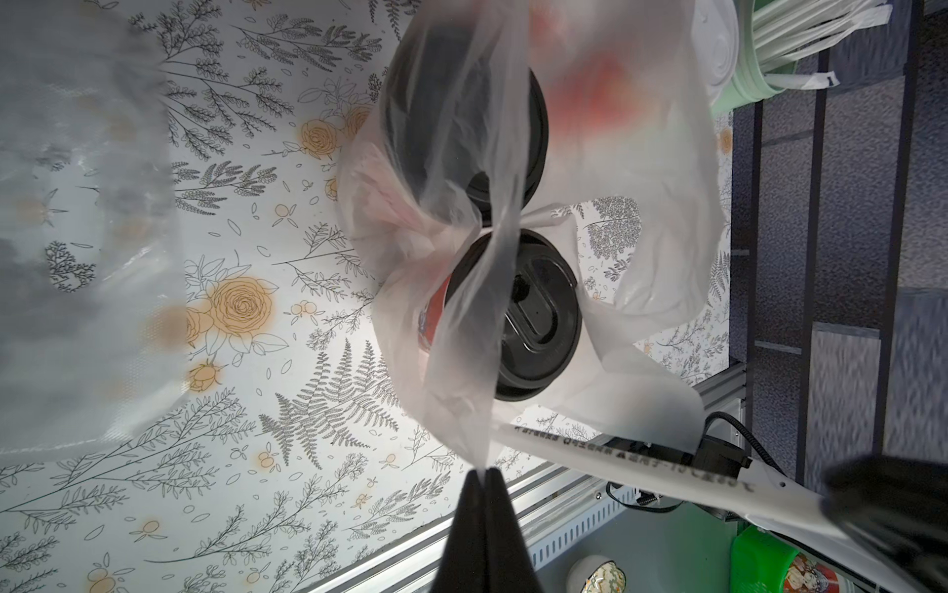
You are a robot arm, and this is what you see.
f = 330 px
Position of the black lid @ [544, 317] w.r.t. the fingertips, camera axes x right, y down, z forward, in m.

(0.035, -0.039, 0.080)

